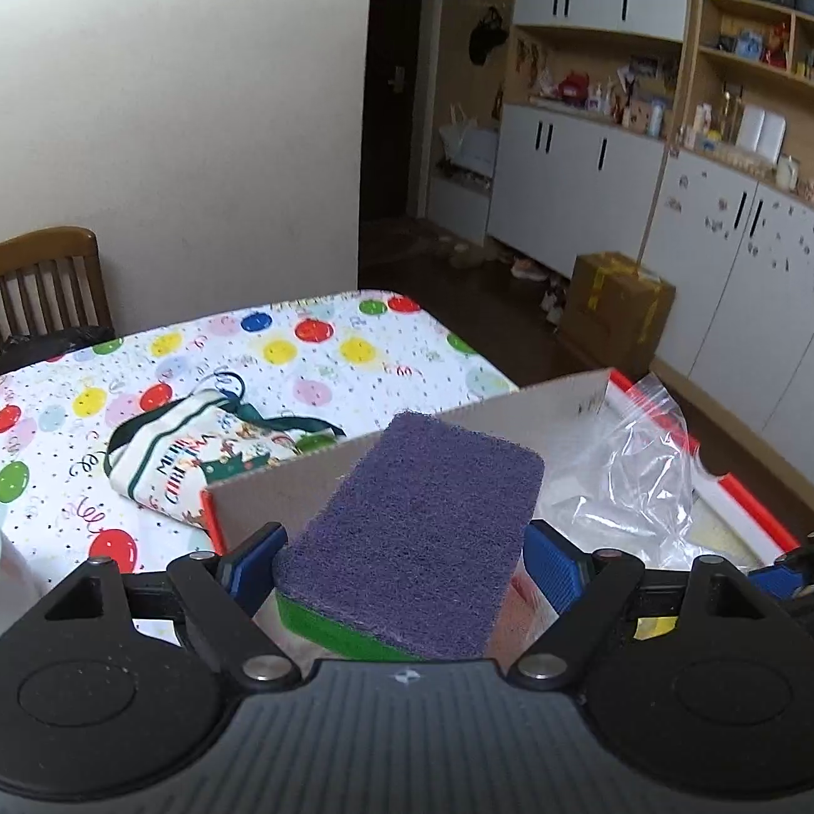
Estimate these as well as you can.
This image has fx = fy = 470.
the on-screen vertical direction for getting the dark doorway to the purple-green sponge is down
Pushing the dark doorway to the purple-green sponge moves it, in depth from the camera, closer
